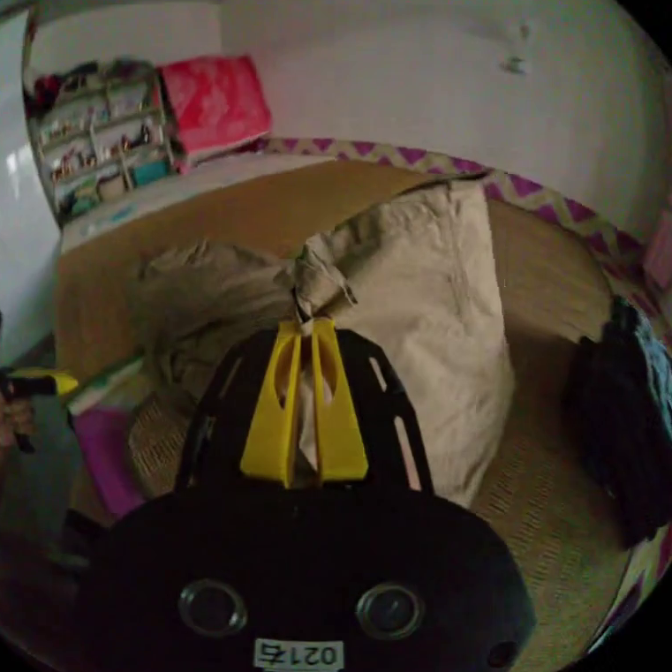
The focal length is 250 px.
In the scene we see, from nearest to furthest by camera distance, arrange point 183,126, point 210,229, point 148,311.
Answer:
point 148,311 → point 210,229 → point 183,126

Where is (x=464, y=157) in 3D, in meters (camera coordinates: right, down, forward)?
(0.922, -1.202, 1.343)

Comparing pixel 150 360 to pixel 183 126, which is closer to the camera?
pixel 150 360

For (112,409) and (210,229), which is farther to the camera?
(210,229)

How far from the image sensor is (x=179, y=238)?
0.74 metres

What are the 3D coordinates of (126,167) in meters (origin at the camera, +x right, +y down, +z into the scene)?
(-1.950, -1.596, 1.480)

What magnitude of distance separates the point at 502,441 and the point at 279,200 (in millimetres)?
1127

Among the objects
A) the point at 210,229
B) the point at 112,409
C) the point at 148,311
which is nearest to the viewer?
the point at 112,409

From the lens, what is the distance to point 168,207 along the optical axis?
3.371 ft

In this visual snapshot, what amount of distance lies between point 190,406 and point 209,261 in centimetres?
37.9

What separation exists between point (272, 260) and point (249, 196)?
729mm

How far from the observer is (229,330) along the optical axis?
422 mm

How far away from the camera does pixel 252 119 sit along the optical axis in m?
1.82

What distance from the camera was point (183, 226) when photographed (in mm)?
819

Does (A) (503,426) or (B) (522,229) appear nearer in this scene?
(A) (503,426)

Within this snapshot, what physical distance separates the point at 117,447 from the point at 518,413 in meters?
0.66

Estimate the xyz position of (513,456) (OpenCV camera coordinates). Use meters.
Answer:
(0.272, 0.183, 0.303)

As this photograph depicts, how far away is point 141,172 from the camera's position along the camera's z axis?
1618 mm

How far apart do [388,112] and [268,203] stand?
137.4cm

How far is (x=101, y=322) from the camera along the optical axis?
17.46 inches

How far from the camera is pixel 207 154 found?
68.99 inches

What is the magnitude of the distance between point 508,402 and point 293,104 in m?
2.70

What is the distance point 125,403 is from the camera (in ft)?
1.09
